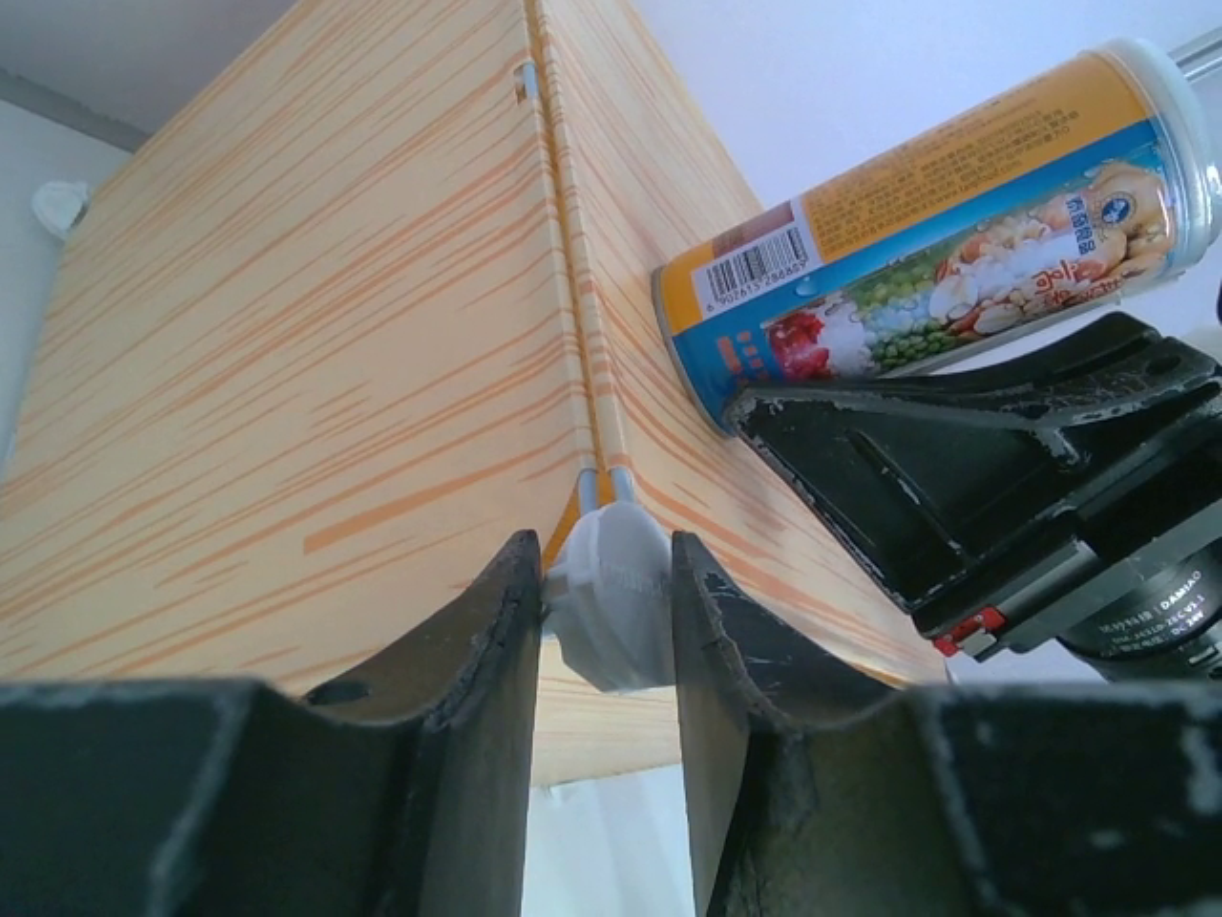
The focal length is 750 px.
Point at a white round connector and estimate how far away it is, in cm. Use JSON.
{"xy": [608, 577], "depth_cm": 12.9}
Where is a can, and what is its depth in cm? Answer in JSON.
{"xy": [1066, 195], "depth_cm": 17.5}
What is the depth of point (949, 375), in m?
0.212
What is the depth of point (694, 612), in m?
0.107
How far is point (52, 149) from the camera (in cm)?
42.0
